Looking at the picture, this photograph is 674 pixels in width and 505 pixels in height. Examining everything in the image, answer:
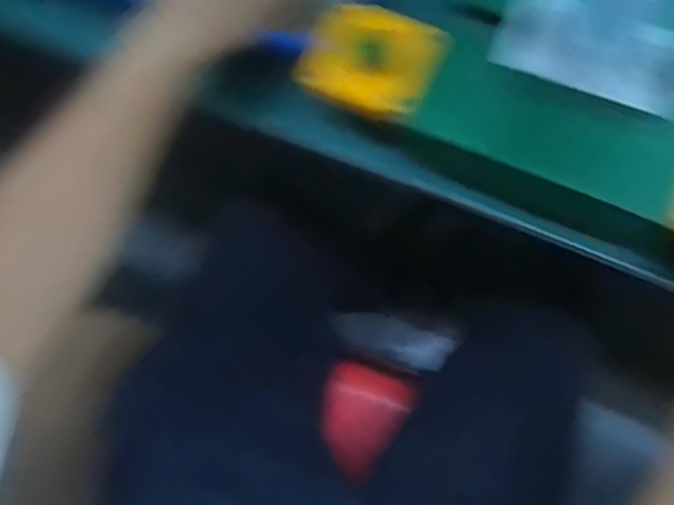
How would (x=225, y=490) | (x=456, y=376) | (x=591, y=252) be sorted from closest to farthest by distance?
(x=591, y=252) < (x=225, y=490) < (x=456, y=376)

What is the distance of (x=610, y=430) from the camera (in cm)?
56.7

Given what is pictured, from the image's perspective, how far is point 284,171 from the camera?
2.286 feet

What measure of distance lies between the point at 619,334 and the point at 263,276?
397mm

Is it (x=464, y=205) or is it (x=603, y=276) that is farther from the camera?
(x=603, y=276)

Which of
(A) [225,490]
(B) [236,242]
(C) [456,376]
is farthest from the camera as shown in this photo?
(B) [236,242]

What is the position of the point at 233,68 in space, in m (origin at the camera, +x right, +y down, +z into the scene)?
(-0.071, -0.129, 0.440)

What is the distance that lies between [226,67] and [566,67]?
23.1 cm

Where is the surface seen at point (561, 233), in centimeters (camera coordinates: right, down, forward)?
(16.6, -1.4, 43.8)

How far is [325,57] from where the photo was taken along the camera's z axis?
0.415 metres

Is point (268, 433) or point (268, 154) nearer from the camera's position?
point (268, 433)

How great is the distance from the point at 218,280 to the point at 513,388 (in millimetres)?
342

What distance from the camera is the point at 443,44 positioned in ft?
1.321

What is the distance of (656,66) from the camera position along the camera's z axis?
354 millimetres

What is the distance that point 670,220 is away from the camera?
362 millimetres

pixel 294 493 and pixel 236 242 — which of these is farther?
pixel 236 242

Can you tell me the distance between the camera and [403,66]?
0.409 metres

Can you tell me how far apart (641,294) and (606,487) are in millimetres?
181

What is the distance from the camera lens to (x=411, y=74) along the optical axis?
1.339 ft

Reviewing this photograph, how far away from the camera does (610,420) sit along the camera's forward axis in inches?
22.44

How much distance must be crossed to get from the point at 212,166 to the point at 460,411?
1.144 ft

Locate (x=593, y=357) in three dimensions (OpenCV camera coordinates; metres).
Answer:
(0.251, 0.104, 0.582)

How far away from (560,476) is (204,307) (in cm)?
40.9
